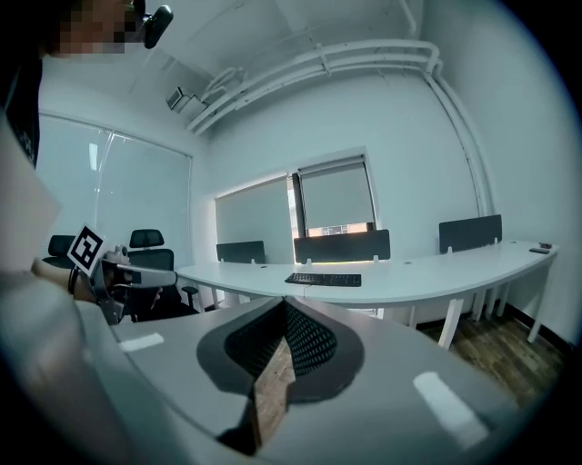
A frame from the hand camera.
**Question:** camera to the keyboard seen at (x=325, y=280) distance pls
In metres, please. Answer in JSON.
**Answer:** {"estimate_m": 0.7}

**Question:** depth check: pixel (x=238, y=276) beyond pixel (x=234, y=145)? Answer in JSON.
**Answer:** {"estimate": false}

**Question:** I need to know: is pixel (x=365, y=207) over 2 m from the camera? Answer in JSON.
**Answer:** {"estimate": false}

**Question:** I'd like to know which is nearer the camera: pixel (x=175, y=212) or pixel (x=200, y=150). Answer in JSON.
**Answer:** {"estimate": "pixel (x=175, y=212)"}

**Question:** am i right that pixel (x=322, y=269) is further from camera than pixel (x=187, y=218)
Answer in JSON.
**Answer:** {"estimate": false}

